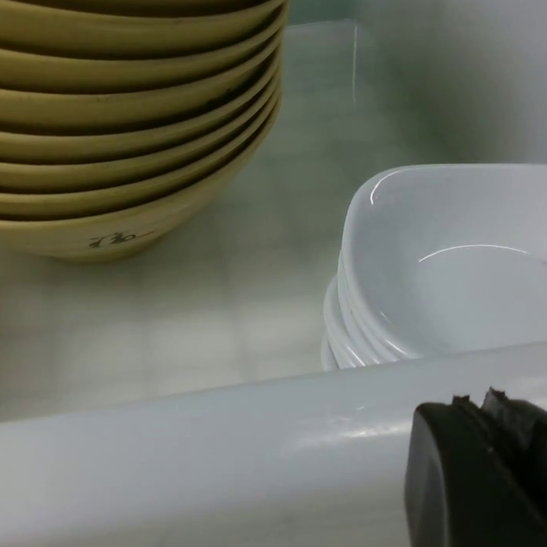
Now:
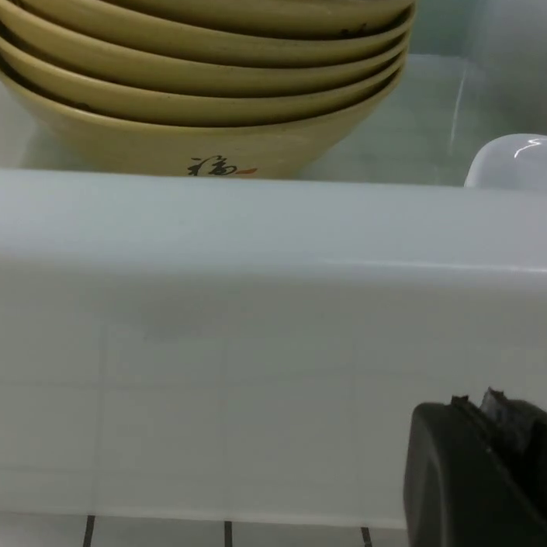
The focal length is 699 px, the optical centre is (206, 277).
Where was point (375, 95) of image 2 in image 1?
[254, 142]
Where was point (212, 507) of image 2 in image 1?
out of view
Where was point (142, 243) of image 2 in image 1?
[13, 516]
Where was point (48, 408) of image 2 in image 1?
out of view
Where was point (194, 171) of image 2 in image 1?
[95, 245]
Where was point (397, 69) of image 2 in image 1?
[272, 108]
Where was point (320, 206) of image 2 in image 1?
[166, 436]
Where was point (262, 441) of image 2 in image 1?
out of view
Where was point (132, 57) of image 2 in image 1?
[8, 171]
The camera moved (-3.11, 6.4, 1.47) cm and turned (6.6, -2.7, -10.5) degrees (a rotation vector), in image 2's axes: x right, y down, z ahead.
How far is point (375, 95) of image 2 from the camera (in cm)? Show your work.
Match in image 1: (254, 142)
Lens distortion: small
Without the rotation = (254, 142) rotated by (-6.6, 2.7, 10.5) degrees = (302, 237)
Shift in y = 237 − 95 = 142 px
Pixels from centre = 237 − 277 = -40 px
Depth = (focal length × move down − pixels from centre × move ahead) ÷ shift = (699 × 6.4 − (-40) × 1.47) ÷ 142 = (4473.6 − (-58.8)) ÷ 142 = 4532.4 ÷ 142 = 31.9 cm
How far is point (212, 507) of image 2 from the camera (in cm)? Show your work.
Match in image 1: out of view, so can't triangulate
Estimated depth ≈ 22.8 cm
